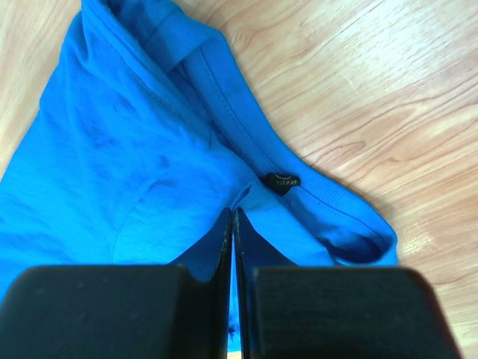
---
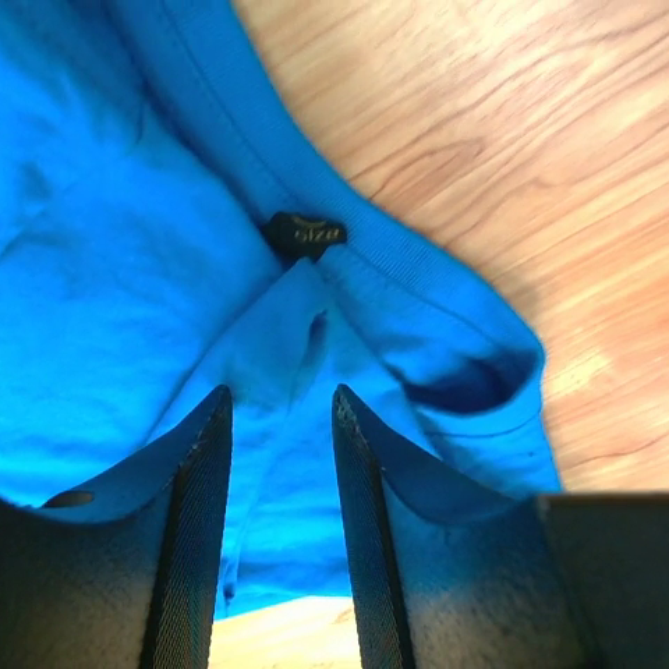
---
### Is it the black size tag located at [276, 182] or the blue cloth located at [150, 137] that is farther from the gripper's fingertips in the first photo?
blue cloth

